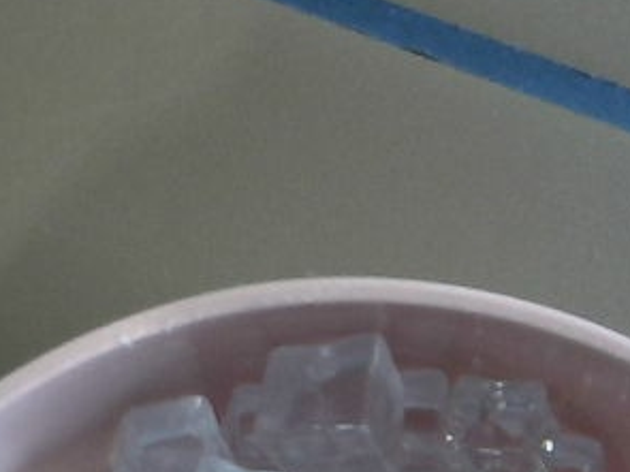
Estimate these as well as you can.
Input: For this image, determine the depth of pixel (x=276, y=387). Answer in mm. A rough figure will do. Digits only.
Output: 196
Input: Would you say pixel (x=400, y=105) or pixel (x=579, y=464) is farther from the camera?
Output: pixel (x=400, y=105)
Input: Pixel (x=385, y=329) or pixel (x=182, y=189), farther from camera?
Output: pixel (x=182, y=189)
